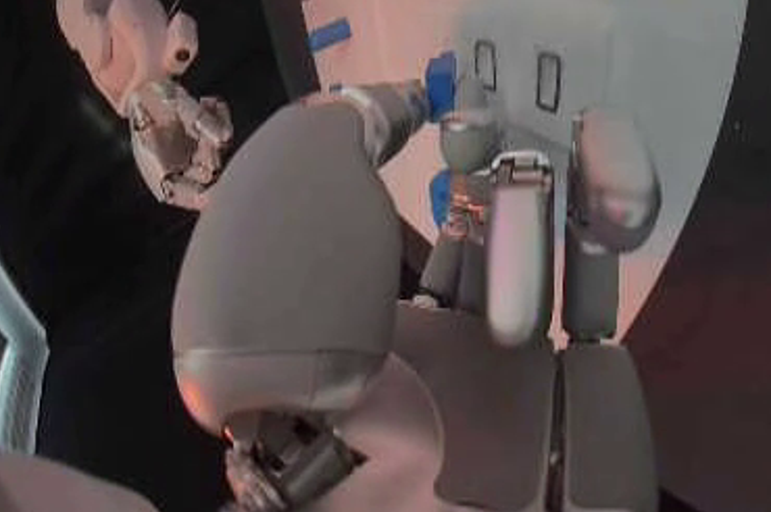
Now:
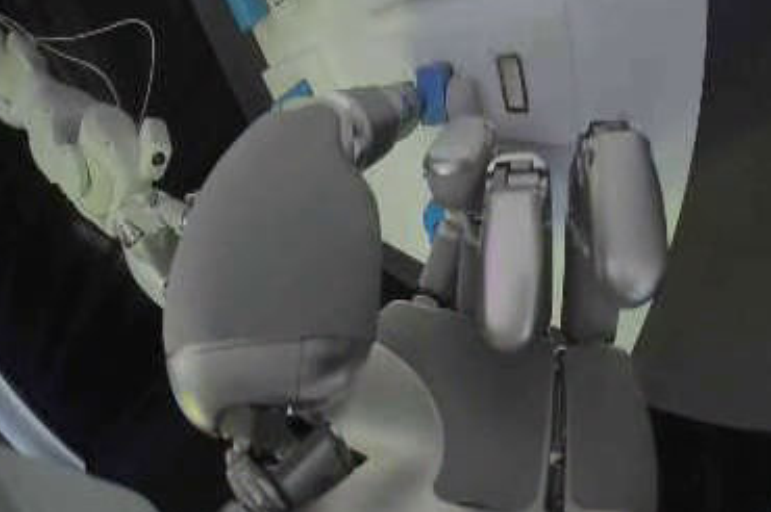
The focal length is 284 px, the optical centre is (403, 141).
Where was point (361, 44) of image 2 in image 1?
[412, 1]
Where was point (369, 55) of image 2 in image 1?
[417, 14]
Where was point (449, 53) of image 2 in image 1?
[495, 35]
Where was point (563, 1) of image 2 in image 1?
[611, 24]
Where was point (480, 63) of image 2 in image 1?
[522, 55]
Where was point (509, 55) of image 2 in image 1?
[551, 55]
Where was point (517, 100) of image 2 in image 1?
[548, 99]
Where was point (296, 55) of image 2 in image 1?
out of view
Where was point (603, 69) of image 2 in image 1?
[632, 97]
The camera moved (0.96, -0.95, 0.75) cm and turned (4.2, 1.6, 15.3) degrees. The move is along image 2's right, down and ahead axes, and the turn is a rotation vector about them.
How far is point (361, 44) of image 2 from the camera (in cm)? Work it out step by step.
Same point in image 1: (412, 1)
Lens distortion: too large to triangulate
Depth ≈ 17.7 cm
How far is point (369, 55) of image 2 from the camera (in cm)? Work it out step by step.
Same point in image 1: (417, 14)
Lens distortion: too large to triangulate
Depth ≈ 17.7 cm
